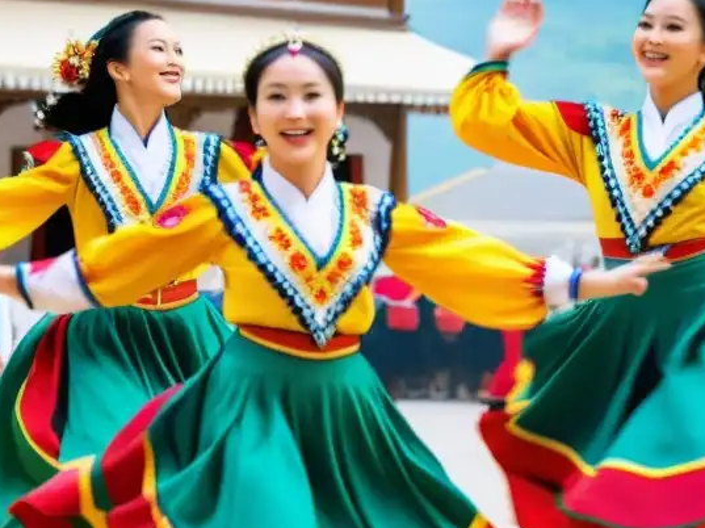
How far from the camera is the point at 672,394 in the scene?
6.14m

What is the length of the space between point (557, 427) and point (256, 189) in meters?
1.26

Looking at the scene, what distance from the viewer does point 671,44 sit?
645 centimetres

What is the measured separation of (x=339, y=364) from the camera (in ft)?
18.2

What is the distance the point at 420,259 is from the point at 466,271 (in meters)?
0.11

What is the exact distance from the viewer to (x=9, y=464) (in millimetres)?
6837

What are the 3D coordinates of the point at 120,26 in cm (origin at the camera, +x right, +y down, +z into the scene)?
(-66, -67, 704)

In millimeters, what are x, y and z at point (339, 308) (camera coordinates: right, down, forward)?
(-29, 99, 5500)

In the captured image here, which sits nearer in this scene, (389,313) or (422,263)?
(422,263)

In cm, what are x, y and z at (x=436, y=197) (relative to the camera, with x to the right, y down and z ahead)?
(114, -90, 3324)

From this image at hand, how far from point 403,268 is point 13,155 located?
17.9m

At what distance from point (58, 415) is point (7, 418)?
0.56 feet

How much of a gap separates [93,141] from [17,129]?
1689 centimetres

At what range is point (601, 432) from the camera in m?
6.25

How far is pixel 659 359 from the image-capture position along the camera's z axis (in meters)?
6.27

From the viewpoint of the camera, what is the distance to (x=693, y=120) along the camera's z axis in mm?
6468

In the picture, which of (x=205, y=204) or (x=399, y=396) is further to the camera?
(x=399, y=396)

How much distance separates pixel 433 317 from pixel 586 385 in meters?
15.9

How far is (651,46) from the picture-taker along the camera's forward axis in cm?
647

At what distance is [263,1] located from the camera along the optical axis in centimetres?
2462

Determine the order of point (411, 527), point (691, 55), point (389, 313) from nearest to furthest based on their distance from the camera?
1. point (411, 527)
2. point (691, 55)
3. point (389, 313)

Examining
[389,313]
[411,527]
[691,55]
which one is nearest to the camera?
[411,527]

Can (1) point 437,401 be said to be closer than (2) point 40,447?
No
